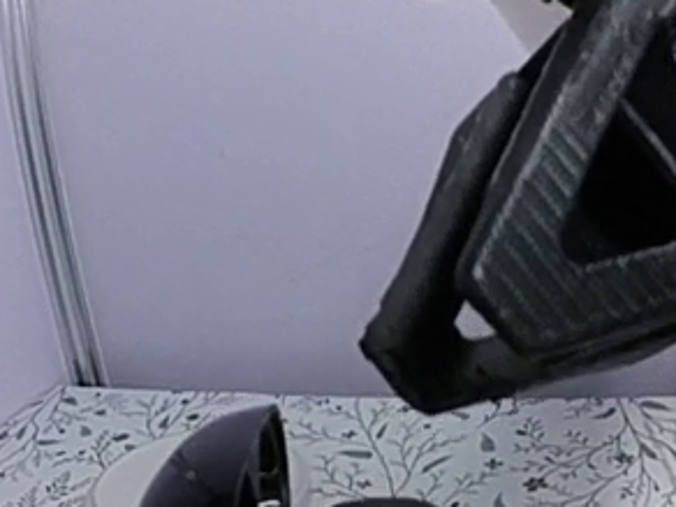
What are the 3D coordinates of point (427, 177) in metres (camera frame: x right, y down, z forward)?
(0.082, -0.071, 0.728)

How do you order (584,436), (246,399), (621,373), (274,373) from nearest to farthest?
(584,436), (621,373), (246,399), (274,373)

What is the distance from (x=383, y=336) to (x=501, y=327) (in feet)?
0.072

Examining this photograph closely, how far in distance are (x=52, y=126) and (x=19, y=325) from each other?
0.227m

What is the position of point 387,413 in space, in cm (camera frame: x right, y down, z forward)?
(4.5, 14.6, 71.2)

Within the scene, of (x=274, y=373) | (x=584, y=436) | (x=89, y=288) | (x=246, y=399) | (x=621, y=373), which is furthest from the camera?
(x=89, y=288)

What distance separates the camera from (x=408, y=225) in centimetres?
74.9

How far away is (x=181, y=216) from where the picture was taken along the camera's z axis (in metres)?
0.832

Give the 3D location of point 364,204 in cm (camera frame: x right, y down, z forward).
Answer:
(2.6, -4.7, 75.9)

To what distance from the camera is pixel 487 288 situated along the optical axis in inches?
3.92

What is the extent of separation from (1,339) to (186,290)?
0.215m

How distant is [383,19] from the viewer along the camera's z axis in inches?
27.57

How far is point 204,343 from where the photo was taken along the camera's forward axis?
2.844 ft

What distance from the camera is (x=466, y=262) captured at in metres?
0.101

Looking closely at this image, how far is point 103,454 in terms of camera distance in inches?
27.71

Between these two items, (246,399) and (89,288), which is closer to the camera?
(246,399)

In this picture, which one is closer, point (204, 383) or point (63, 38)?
point (63, 38)

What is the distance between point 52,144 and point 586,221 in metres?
0.822

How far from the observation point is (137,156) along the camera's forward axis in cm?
83.0

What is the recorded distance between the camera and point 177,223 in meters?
0.836

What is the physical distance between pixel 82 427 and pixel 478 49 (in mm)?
531

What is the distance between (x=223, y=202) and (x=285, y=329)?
0.486 ft

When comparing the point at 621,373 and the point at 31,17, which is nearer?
the point at 621,373
